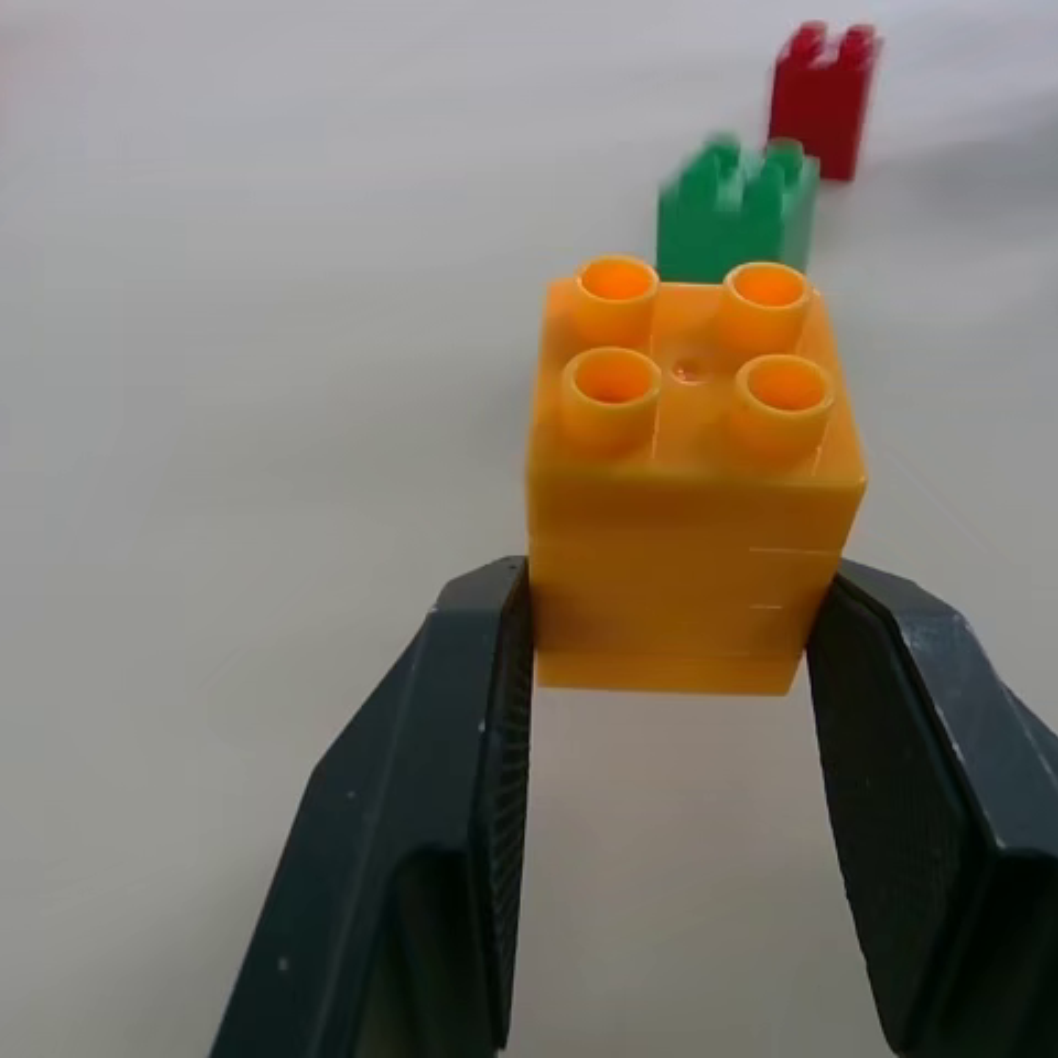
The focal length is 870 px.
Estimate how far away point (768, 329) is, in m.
0.094
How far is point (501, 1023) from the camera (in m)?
0.069
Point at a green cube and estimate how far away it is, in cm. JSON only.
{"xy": [737, 208], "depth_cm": 20.7}
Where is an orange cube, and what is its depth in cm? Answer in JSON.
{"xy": [693, 474], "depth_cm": 8.4}
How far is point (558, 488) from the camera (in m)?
0.086
